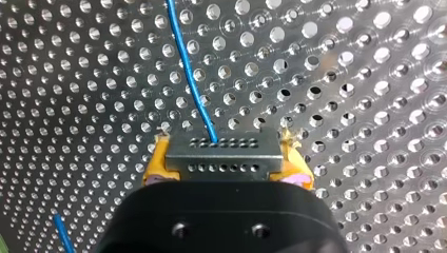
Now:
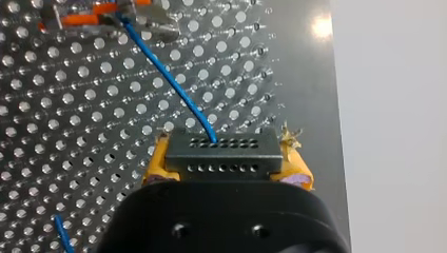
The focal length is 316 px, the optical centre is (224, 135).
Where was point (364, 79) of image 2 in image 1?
out of view
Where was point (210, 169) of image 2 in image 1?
moved
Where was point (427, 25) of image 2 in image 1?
out of view
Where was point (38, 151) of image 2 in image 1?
out of view
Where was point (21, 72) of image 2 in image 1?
out of view
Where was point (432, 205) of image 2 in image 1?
out of view
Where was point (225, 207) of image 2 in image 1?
on the gripper
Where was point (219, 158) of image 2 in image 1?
moved
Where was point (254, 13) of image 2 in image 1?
out of view
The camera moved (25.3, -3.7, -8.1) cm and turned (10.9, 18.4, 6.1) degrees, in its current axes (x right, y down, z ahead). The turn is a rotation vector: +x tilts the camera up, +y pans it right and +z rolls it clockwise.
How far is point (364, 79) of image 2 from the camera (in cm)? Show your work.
In image 1: out of view, so can't triangulate
Depth ≈ 28.8 cm
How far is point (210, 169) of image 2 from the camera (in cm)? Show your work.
In image 1: it moved, so can't triangulate
Depth ≈ 12.4 cm
